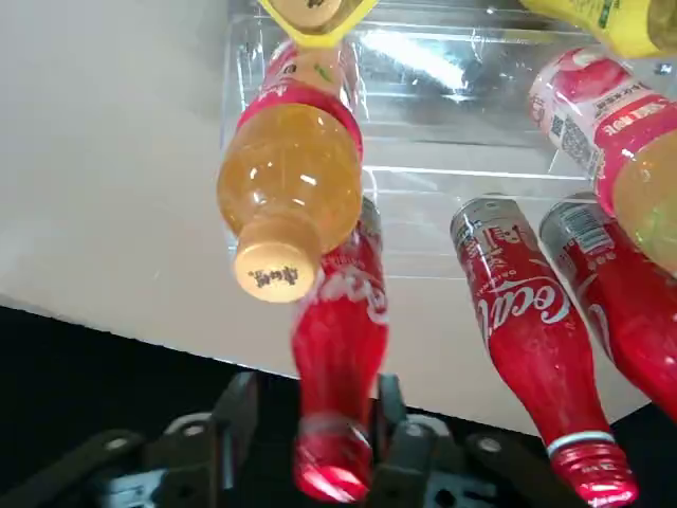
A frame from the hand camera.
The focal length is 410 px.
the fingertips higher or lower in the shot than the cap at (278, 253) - Lower
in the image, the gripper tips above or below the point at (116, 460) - Above
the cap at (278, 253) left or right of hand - Left
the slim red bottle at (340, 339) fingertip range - 2 centimetres
